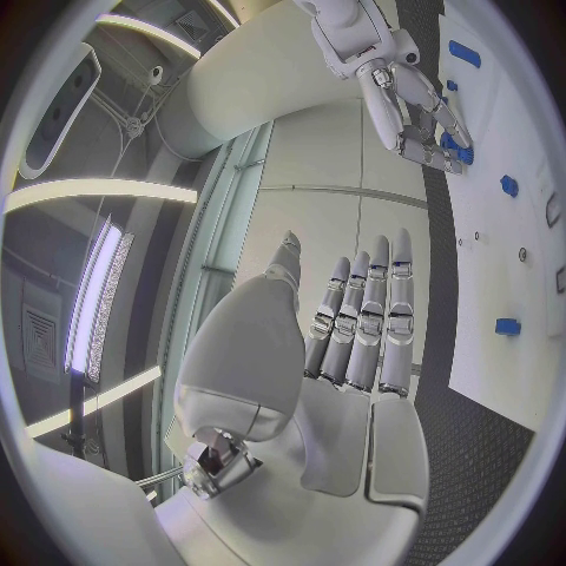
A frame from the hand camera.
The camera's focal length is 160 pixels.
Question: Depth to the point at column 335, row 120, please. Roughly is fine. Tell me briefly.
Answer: About 113 cm.

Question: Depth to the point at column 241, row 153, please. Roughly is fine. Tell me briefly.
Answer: About 205 cm.

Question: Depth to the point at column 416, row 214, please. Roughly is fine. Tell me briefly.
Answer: About 82 cm.

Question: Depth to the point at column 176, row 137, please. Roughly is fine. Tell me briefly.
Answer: About 127 cm.

